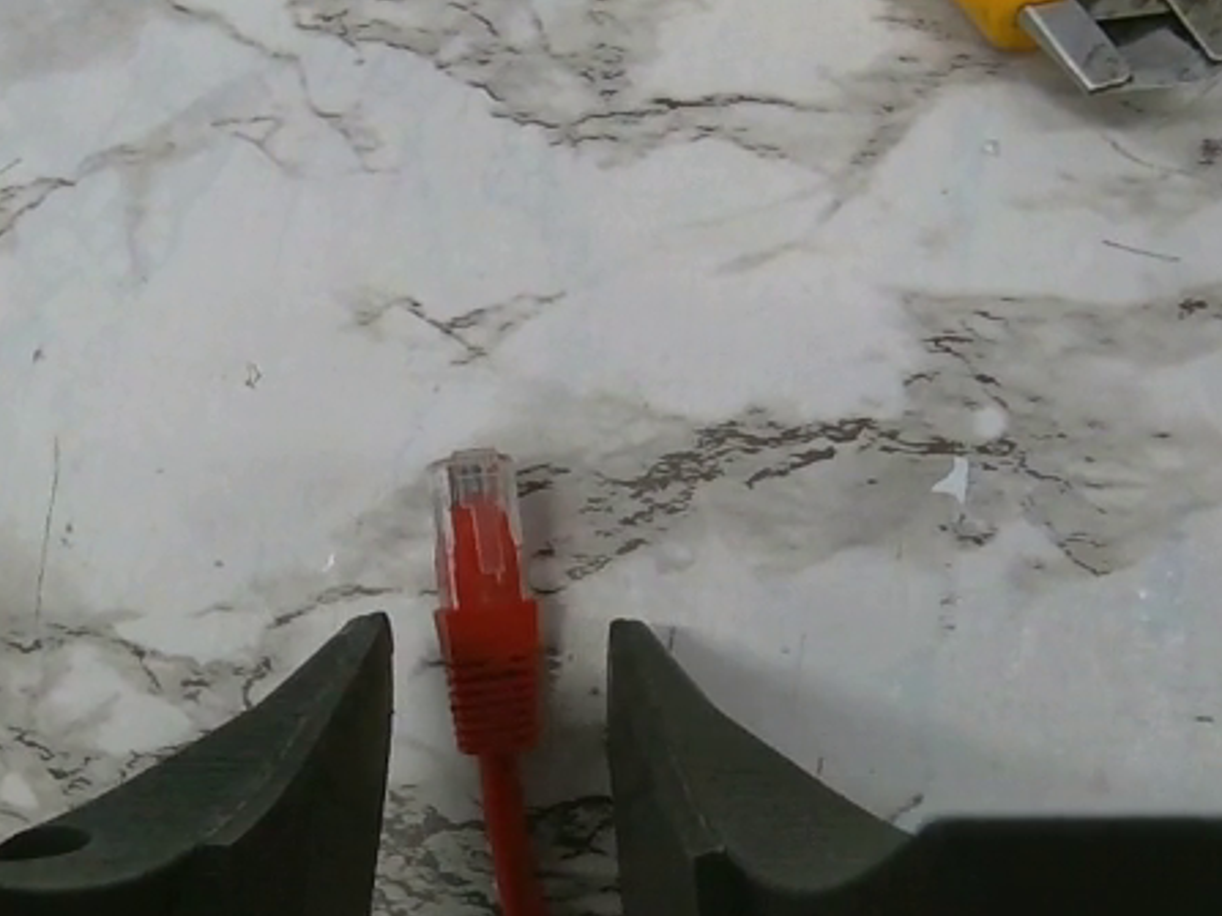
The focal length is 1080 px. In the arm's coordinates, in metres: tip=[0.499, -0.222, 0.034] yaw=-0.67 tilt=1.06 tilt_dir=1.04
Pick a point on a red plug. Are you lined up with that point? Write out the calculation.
Red plug: at (485, 572)
Where the gripper would land if it went straight down: (502, 644)
Error right in the image ≈ -0.002 m
Error up in the image ≈ 0.010 m
Image right, in the arm's axes = (cos(yaw), sin(yaw)) = (cos(-0.67), sin(-0.67)) = (0.784, -0.621)
Image up, in the arm's axes = (-sin(yaw), cos(yaw)) = (0.621, 0.784)
Move = error right · image right + error up · image up = -0.002 · (0.784, -0.621) + 0.010 · (0.621, 0.784) = (0.005, 0.009) m
Goal = tip + move = (0.499, -0.222) + (0.005, 0.009) = (0.504, -0.213) m
Length of the move = √(0.005² + 0.009²) = 0.010 m
Lined up (within 0.02 m)? 0.010 < 0.02, so yes
